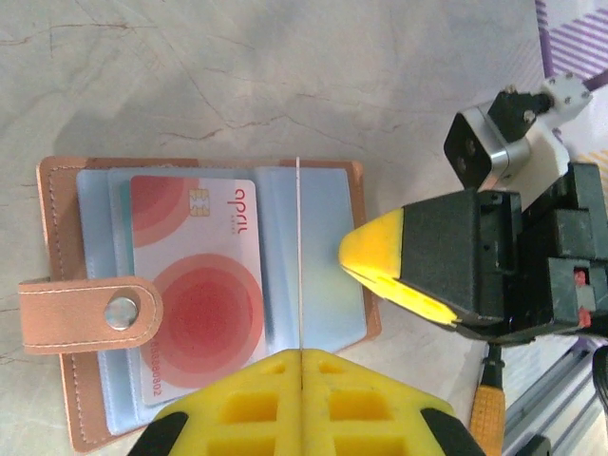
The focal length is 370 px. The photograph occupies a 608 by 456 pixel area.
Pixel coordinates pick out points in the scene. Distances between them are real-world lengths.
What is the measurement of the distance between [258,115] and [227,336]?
108mm

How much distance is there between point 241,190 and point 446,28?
25.6cm

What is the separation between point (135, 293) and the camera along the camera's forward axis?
11.4 centimetres

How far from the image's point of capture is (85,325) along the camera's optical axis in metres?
0.111

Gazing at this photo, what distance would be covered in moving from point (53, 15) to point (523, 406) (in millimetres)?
449

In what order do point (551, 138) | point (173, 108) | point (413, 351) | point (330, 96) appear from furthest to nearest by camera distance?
point (413, 351) > point (330, 96) > point (551, 138) > point (173, 108)

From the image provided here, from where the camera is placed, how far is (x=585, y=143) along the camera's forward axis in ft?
1.607

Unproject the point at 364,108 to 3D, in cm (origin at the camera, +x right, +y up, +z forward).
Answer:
(4.2, 7.7, 23.7)

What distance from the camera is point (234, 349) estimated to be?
6.23 inches

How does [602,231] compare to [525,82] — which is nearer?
[602,231]

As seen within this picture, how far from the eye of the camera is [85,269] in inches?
5.09

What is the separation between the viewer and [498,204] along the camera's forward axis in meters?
0.175

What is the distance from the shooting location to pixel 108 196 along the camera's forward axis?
0.134 metres

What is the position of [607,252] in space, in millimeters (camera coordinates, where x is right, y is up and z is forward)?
(112, -8, 134)

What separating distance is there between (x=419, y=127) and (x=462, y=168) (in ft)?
0.204

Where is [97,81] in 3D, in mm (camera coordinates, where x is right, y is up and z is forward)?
(-78, 57, 143)

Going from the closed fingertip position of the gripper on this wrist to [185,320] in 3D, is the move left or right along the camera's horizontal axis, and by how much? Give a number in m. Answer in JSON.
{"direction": "left", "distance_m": 0.045}

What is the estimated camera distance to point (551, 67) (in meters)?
0.510

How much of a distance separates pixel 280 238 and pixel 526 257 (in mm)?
107

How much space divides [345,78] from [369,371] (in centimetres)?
19.5

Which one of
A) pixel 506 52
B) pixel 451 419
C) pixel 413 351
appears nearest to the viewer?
pixel 451 419

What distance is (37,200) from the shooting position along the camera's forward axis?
128 mm

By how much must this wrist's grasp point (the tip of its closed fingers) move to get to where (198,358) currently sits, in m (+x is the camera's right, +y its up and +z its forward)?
(-0.041, -0.016, 0.056)

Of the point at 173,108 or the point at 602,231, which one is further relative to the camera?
the point at 173,108

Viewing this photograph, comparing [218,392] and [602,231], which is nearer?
[218,392]

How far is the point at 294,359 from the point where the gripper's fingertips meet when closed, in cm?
1.1

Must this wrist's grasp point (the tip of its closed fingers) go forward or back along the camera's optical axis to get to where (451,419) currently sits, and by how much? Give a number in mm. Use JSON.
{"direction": "back", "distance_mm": 33}
